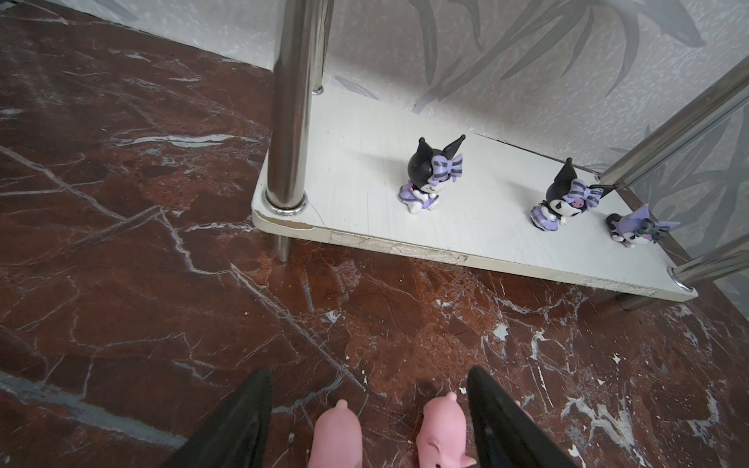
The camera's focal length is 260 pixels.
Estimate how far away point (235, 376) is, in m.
0.174
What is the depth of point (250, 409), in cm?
7.9
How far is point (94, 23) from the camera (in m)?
0.329
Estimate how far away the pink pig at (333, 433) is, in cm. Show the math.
Physical size ≈ 2.8 cm
Edges: (313, 433), (361, 433)
Apparent size = 361 - 313 = 48 px
Depth = focal length × physical size / apparent size = 260 × 2.8 / 48 = 15.2 cm
